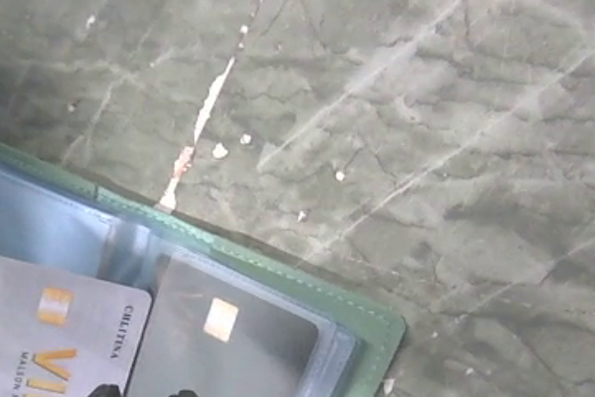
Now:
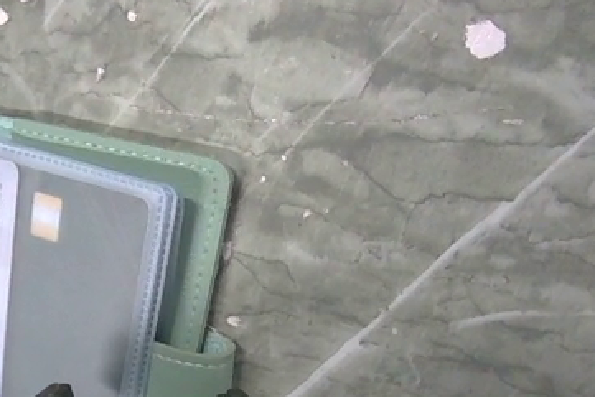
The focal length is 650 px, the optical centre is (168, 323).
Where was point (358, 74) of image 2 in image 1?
[540, 266]
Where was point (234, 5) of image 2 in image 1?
[437, 187]
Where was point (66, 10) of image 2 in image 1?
[281, 159]
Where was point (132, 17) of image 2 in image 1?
[340, 177]
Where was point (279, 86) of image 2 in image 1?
[465, 261]
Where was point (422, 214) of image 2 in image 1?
[579, 394]
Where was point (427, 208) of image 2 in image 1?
[584, 390]
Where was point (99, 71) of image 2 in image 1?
[301, 214]
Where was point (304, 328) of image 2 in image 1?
out of view
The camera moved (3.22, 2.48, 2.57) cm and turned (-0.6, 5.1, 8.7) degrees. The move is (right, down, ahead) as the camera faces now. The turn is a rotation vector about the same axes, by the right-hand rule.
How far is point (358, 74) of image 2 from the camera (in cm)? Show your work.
In image 1: (540, 266)
Lens distortion: small
Without the rotation = (540, 266) rotated by (0.6, -5.1, -8.7) degrees = (455, 213)
Disparity in y = 213 − 74 = 139 px
Pixels from centre = 213 − 323 = -110 px
Depth = (focal length × move down − pixels from centre × move ahead) / disparity = (650 × 2.48 − (-110) × 2.57) / 139 = (1612 − (-282.7)) / 139 = 1894.7 / 139 = 13.6 cm
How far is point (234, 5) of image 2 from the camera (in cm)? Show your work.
In image 1: (437, 187)
Lens distortion: small
Without the rotation = (437, 187) rotated by (0.6, -5.1, -8.7) degrees = (349, 150)
Disparity in y = 150 − 5 = 145 px
Pixels from centre = 150 − 323 = -173 px
Depth = (focal length × move down − pixels from centre × move ahead) / disparity = (650 × 2.48 − (-173) × 2.57) / 145 = (1612 − (-444.61)) / 145 = 2056.61 / 145 = 14.2 cm
